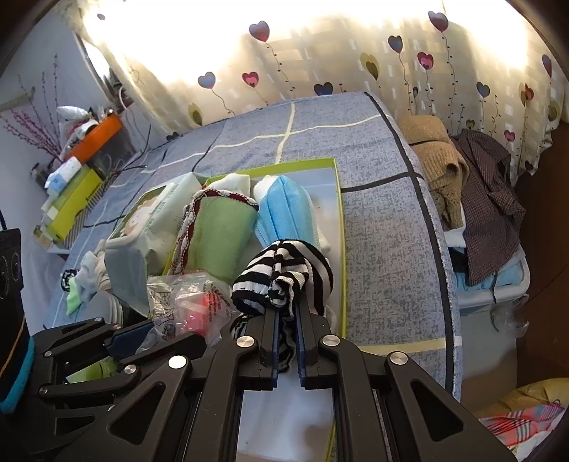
- The surface at (290, 56) is how far from the camera? Reply in plain English.
- The estimated depth of the surface at (290, 56) from the camera is 38.9 cm.
- Work out how far the surface at (327, 423) is from the camera's viewpoint. Reply in plain English.
- Along the camera's viewing axis, the surface at (327, 423) is 10.4 cm out.
- If I'm looking through this camera, how far away is the surface at (420, 223)? Reply in plain English.
- Measured from the camera, the surface at (420, 223) is 15.7 cm away.
- What is the depth value of the surface at (270, 421)? Reply in plain English.
- The range from the camera to the surface at (270, 421) is 11.4 cm.
- What is the distance between the camera and the surface at (444, 346)? Reply in plain English.
- Seen from the camera, the surface at (444, 346) lies at a depth of 10.1 cm.
- Check whether the distance from the camera to the surface at (229, 139) is below 20 cm. Write 1 for yes and 0 for no.
- 0
